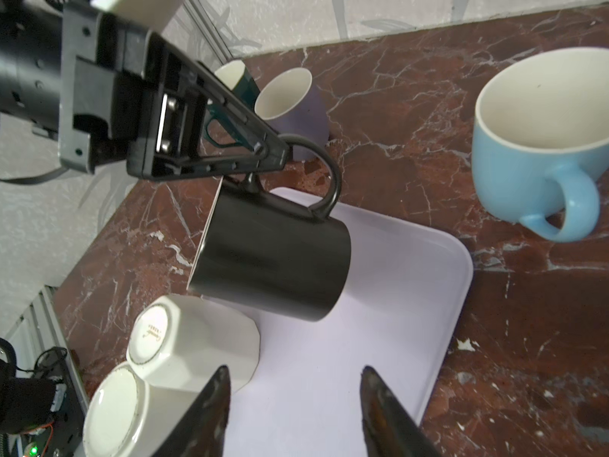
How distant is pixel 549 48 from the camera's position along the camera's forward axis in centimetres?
31.0

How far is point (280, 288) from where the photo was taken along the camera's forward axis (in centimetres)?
16.8

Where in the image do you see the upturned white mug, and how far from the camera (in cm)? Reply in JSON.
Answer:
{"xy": [193, 343], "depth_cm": 21.1}

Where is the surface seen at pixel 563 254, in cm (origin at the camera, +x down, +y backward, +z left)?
(2.0, -21.9, -21.0)

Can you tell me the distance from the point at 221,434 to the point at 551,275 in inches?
10.37

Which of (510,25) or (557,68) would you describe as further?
(510,25)

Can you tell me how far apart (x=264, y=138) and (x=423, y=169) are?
8.81 inches

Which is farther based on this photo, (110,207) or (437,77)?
(110,207)

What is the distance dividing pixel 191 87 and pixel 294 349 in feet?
0.781

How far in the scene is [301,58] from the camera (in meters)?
0.540

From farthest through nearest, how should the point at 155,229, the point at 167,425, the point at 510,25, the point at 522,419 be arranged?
1. the point at 155,229
2. the point at 510,25
3. the point at 167,425
4. the point at 522,419

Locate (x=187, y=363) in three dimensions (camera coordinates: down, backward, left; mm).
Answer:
(104, -207, 97)

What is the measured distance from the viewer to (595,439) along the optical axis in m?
0.171

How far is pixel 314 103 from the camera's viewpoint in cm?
33.5

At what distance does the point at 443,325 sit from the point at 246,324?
19.3 cm

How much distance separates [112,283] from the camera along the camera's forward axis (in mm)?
465

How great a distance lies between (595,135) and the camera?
0.187 meters

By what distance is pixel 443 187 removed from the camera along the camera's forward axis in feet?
0.938
